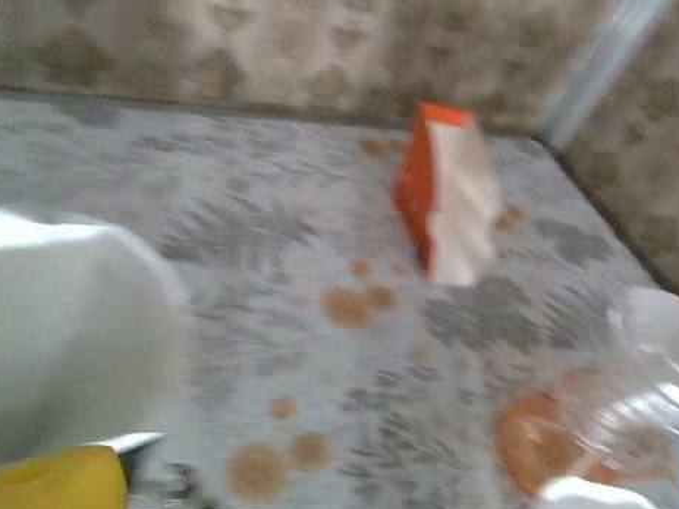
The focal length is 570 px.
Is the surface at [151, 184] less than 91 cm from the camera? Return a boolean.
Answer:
true
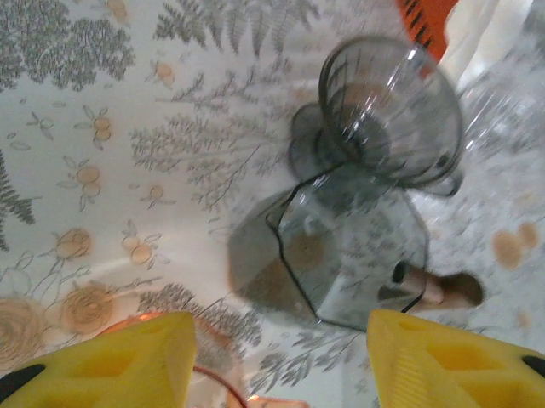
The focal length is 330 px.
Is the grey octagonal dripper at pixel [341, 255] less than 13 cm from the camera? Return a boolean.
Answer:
false
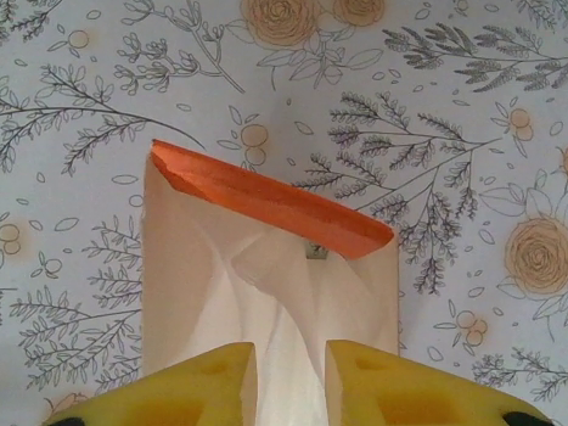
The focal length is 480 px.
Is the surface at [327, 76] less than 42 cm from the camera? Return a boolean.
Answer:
true
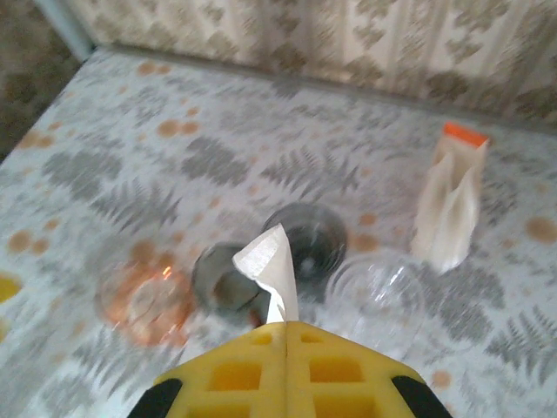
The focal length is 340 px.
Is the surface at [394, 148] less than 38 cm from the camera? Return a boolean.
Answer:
false
